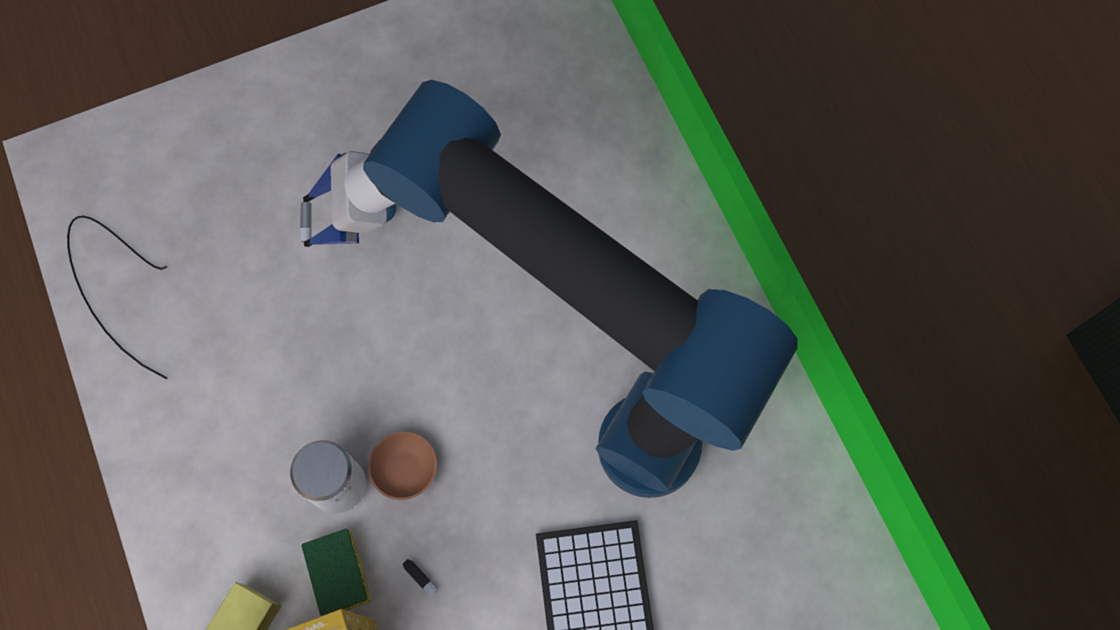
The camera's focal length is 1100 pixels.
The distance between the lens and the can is 131 cm.
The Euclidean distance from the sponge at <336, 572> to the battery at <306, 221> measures 44 cm.
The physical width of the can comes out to 7 cm.
